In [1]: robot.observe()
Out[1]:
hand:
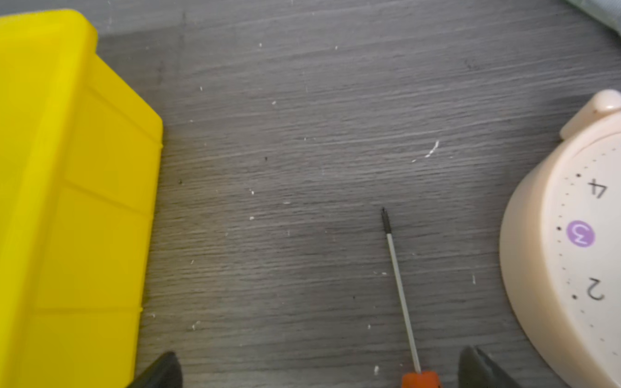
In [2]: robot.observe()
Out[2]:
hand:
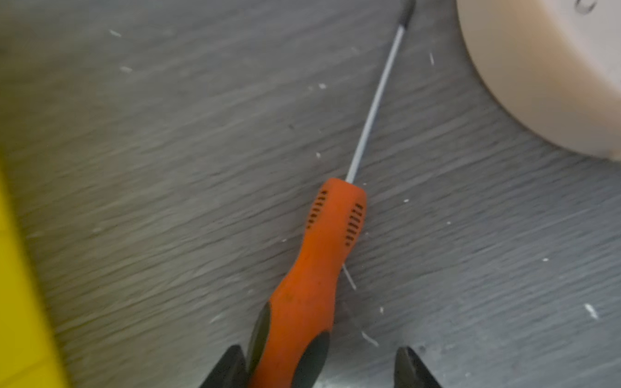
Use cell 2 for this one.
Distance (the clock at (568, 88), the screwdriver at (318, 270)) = 9 cm
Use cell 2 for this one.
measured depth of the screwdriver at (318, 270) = 10 cm
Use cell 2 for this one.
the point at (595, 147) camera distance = 10 cm
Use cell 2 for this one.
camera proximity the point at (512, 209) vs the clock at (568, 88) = the clock at (568, 88)
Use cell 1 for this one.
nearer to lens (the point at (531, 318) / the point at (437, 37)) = the point at (531, 318)
